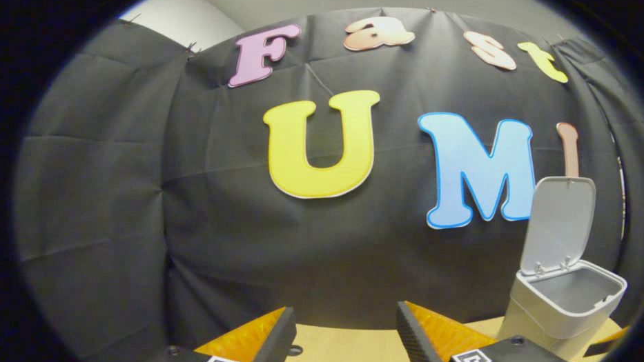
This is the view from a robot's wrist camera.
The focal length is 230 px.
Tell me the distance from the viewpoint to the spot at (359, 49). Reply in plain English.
26.1 in.

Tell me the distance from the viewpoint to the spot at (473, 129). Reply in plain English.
20.2 in.

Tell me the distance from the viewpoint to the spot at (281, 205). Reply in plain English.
24.2 in.

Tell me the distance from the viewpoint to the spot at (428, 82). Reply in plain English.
22.6 in.

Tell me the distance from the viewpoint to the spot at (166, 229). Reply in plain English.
28.7 in.

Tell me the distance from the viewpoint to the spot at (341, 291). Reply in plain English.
21.2 in.

